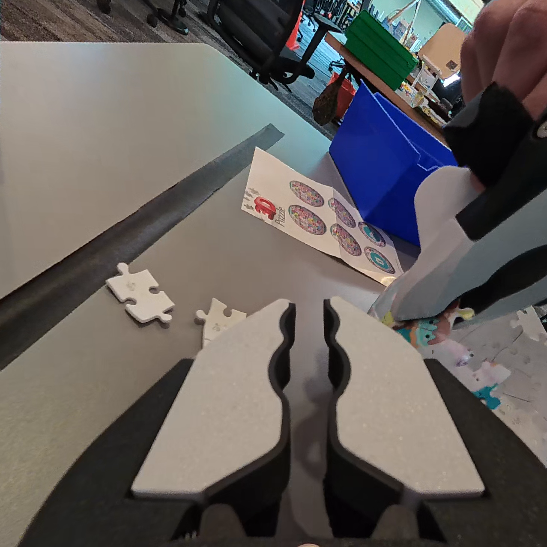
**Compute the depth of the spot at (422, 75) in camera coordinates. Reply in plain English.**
The camera is separated from the spot at (422, 75) by 241.7 centimeters.

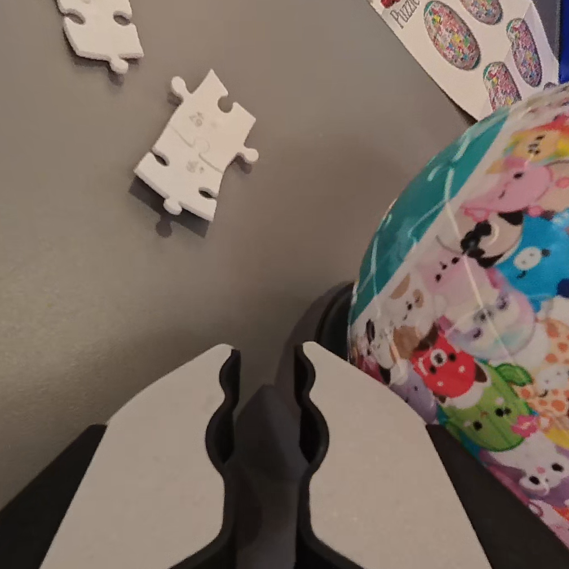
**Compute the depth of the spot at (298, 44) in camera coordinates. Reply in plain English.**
The camera is separated from the spot at (298, 44) by 23.2 centimeters.

